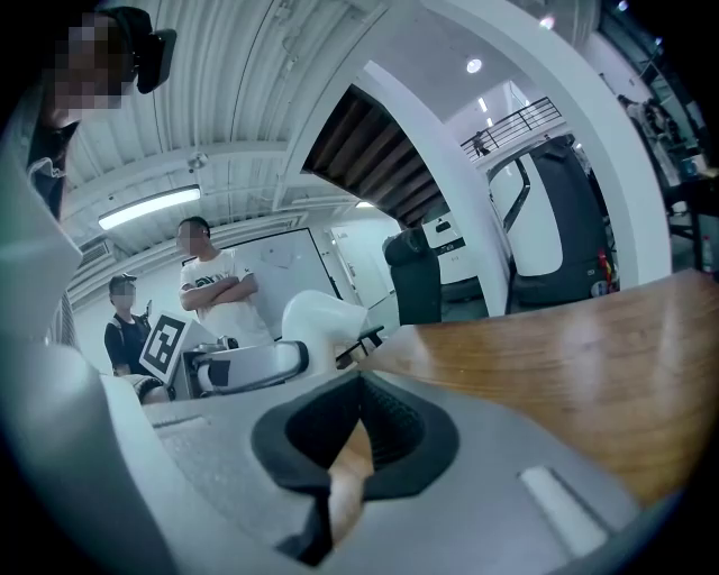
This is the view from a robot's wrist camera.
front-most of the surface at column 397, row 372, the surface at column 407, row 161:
The surface at column 397, row 372.
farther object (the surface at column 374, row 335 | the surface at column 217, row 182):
The surface at column 217, row 182.
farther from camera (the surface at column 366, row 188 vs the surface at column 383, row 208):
The surface at column 383, row 208.
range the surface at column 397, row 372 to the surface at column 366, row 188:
2.7m.
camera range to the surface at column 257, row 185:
2.1m.
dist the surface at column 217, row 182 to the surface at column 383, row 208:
2.7m.
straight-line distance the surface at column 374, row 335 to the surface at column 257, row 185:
2.7m.
